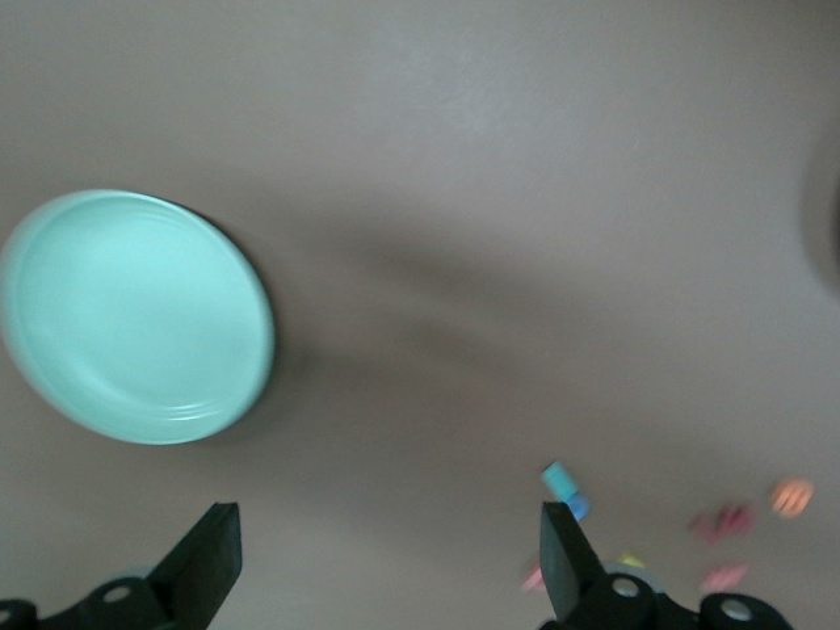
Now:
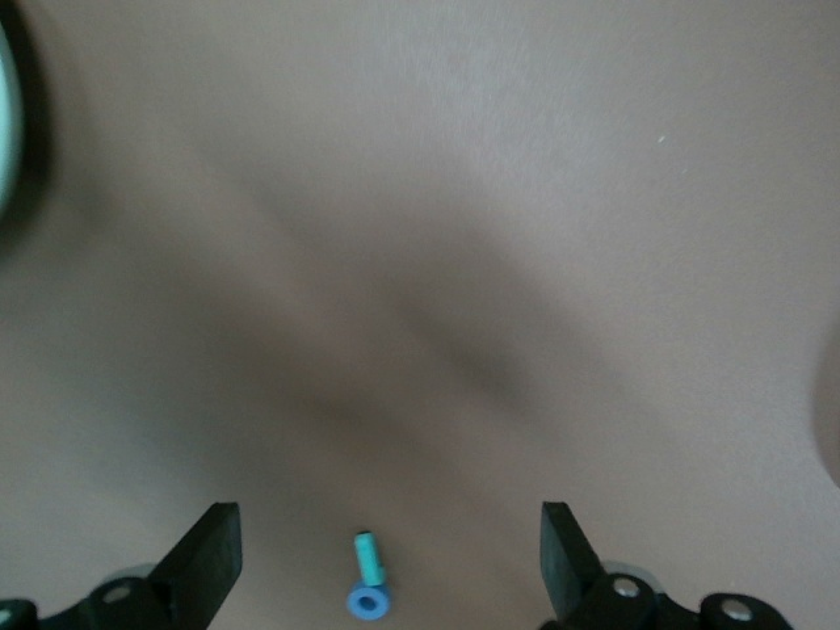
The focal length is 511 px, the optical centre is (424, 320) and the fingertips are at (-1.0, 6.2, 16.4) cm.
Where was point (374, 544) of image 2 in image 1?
[563, 467]
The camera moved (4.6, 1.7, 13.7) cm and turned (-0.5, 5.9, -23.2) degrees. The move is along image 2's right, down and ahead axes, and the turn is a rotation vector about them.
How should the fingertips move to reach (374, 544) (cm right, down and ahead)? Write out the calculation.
In image 1: (563, 467)
Lens distortion: small
Corrected for the turn = (563, 467) rotated by (0.5, -5.9, 23.2) degrees = (443, 492)
Parallax in x = 443 − 374 = 69 px
Pixels from centre = 443 − 424 = 19 px
Depth = (focal length × move right − pixels from centre × move ahead) / parallax = (511 × 4.6 − 19 × 13.7) / 69 = (2350.6 − 260.3) / 69 = 2090.3 / 69 = 30.3 cm
Right of the camera = (x − centre x) × depth / focal length = (374 − 424) × 30.3 / 511 = -3.0 cm
Down from the camera = (y − centre y) × depth / focal length = (544 − 320) × 30.3 / 511 = 13.3 cm
Offset = (right, down, depth) − fingertips = (-3.0, 13.3, 30.3) − (-1.0, 6.2, 16.4) = (-2.0, 7.1, 13.9) cm
Is that point where the fingertips would close? no
